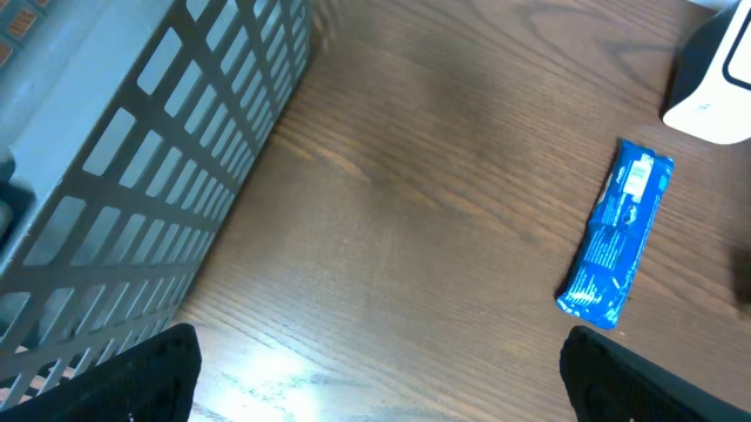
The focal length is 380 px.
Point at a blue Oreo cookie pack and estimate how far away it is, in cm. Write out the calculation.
Position in the image: (618, 226)
Edge pixels: (584, 318), (652, 150)
Size in pixels = sqrt((652 - 584)**2 + (318 - 150)**2) = 181 px
Physical size ~ 18.5 cm
Depth = focal length * physical size / size in pixels = 380 * 18.5 / 181 = 38.8 cm
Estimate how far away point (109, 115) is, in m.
0.121
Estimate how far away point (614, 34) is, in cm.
43.8
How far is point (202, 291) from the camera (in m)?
0.355
